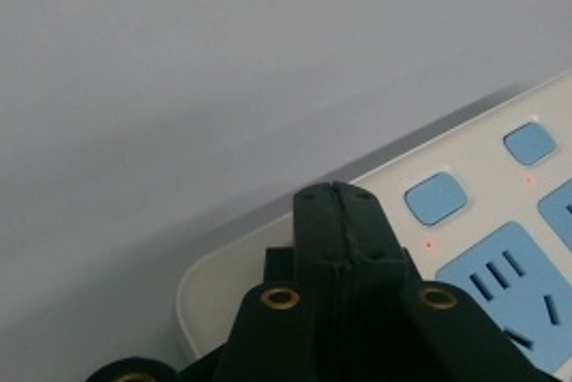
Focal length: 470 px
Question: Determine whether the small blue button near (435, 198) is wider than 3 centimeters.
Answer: Nope.

